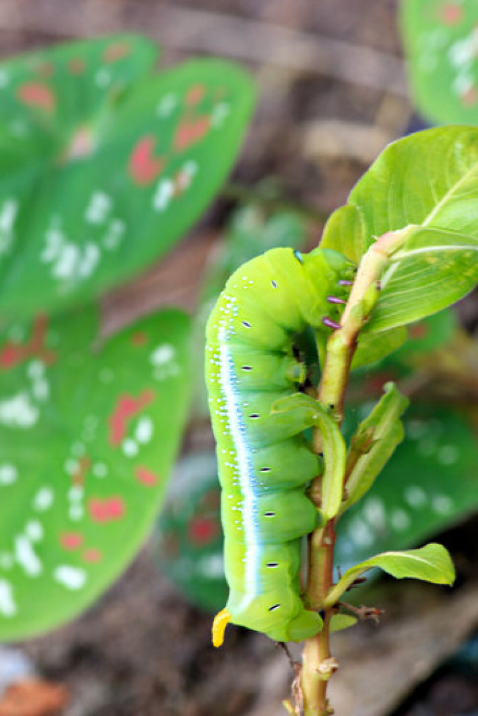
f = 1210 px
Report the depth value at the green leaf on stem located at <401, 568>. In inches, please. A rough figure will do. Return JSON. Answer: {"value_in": 8}
